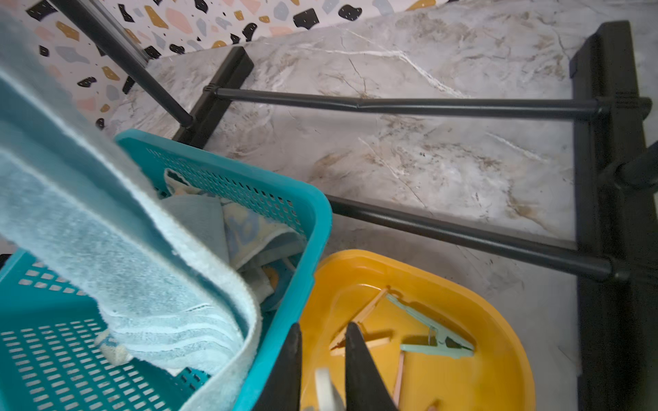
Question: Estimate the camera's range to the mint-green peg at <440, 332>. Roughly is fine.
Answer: approx. 20 cm

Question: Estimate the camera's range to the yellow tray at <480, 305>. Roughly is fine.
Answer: approx. 16 cm

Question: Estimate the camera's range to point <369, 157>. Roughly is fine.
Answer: approx. 31 cm

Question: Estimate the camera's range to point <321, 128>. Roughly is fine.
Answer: approx. 36 cm

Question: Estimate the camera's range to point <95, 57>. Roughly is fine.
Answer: approx. 60 cm

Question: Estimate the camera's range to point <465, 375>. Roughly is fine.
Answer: approx. 19 cm

